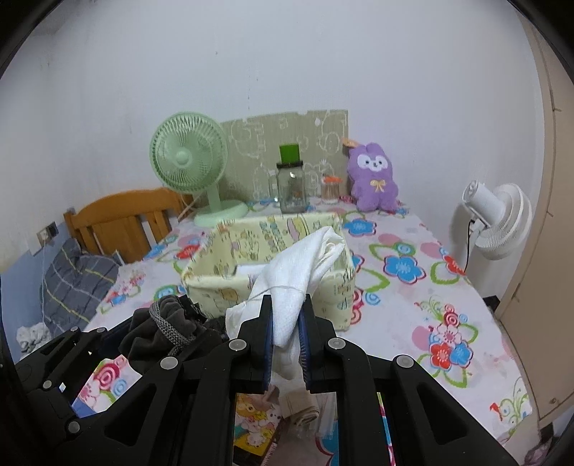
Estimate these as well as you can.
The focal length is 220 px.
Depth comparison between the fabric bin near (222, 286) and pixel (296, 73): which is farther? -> Seen from the camera, of the fabric bin near (222, 286) and pixel (296, 73) the further one is pixel (296, 73).
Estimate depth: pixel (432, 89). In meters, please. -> From the lens, pixel (432, 89) is about 0.468 m away.
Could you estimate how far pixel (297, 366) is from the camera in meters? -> In camera coordinates, pixel (297, 366) has a depth of 0.110 m.
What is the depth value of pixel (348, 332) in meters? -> Relative to the camera, pixel (348, 332) sits at a depth of 0.259 m.
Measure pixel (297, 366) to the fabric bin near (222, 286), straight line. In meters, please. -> Straight-line distance, pixel (297, 366) to the fabric bin near (222, 286): 0.139 m.
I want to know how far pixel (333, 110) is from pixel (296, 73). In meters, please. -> The vector from pixel (333, 110) to pixel (296, 73) has a length of 0.165 m.
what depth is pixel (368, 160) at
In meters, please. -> Pixel (368, 160) has a depth from the camera of 0.560 m.
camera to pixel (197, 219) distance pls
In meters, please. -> The picture puts pixel (197, 219) at a depth of 0.622 m.
